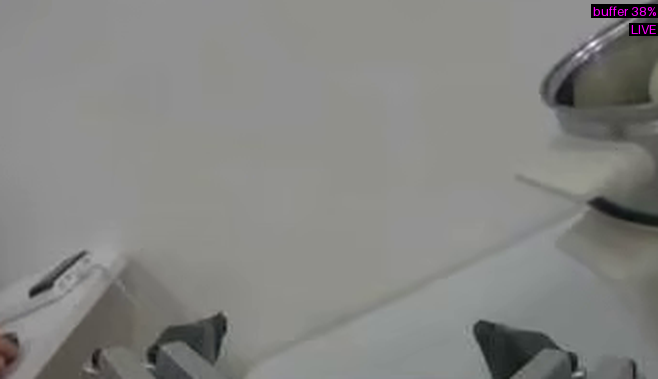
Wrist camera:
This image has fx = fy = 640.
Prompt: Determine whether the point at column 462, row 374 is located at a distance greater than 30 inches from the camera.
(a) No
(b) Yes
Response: (a)

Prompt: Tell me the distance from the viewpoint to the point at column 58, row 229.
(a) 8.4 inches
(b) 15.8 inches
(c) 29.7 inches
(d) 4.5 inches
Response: (c)

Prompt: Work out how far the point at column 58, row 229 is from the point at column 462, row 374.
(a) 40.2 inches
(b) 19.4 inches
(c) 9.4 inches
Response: (b)

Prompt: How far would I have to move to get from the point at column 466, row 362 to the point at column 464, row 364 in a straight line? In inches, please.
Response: 0.1 inches

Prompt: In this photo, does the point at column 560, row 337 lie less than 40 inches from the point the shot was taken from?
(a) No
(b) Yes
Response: (b)

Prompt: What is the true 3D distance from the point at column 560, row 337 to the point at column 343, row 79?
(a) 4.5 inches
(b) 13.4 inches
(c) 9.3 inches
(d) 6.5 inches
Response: (b)

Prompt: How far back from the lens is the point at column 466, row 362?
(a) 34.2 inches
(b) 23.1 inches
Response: (b)

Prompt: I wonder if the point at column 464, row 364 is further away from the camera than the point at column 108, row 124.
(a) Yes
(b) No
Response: (b)

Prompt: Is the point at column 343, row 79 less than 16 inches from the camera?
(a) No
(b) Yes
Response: (a)

